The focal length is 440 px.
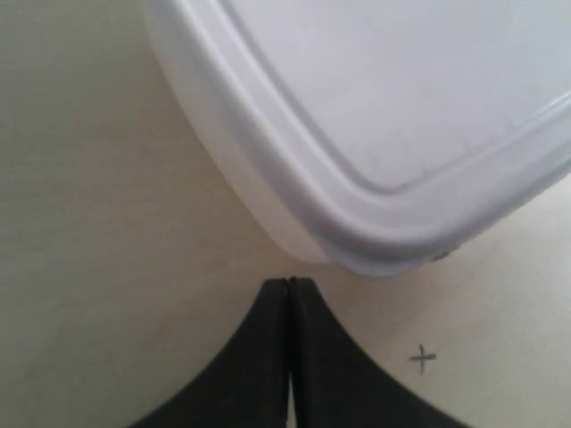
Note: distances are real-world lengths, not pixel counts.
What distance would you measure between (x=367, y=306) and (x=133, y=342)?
0.078 metres

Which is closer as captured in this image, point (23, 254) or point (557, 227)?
point (23, 254)

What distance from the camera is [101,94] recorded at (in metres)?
0.155

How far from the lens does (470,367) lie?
0.155m

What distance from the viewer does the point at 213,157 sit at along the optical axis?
0.153 metres

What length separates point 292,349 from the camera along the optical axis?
0.099 m

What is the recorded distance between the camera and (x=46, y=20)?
15.8 centimetres

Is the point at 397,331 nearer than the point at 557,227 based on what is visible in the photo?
Yes

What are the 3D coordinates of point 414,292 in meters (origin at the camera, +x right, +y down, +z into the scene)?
(0.047, 0.035, 0.159)

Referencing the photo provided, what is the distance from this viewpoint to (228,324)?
0.144 meters

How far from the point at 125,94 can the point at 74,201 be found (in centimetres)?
4.2

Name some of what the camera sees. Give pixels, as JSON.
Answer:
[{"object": "white container", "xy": [401, 89]}]

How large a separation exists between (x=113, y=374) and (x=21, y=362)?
0.085ft

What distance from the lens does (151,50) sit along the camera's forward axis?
0.536 feet

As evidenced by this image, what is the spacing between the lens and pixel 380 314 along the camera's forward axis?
154 mm

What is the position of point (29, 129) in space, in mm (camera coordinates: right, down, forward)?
(-84, -21, 146)

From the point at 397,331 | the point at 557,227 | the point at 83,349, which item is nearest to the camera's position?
the point at 83,349

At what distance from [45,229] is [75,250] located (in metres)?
0.011
